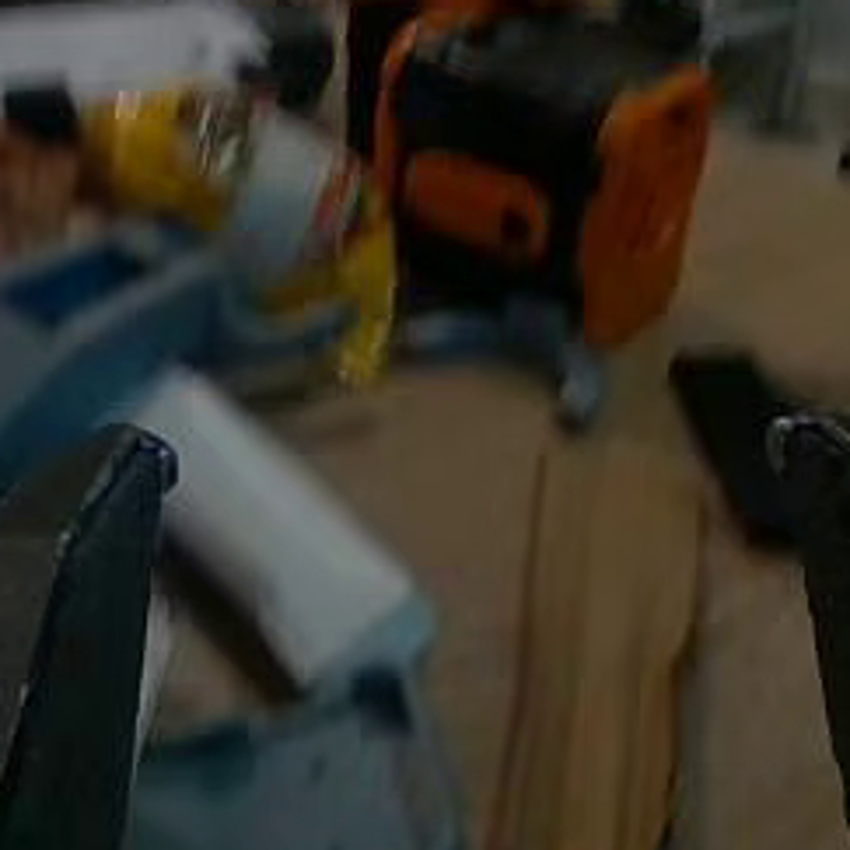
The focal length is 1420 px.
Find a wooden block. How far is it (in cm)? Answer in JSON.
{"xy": [606, 659], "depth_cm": 31.5}
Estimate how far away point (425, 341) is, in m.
0.436
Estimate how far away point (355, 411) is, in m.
0.411
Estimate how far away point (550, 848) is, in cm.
26.3
